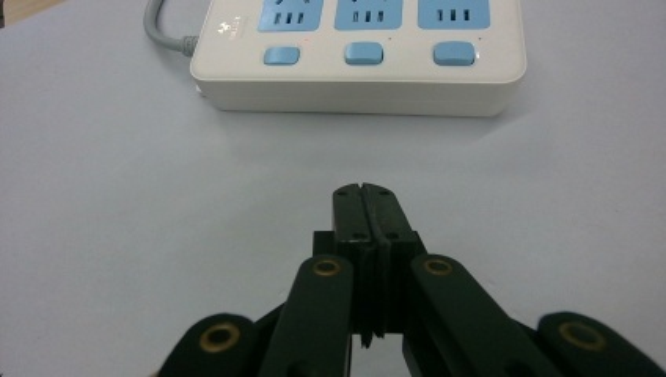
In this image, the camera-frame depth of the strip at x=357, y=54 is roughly 0.163 m.
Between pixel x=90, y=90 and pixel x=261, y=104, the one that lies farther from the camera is pixel x=90, y=90.
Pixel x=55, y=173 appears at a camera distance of 0.200 m.
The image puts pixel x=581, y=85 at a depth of 0.178 m.
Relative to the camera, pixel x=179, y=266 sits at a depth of 0.169 m.
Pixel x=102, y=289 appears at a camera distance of 0.169 m.
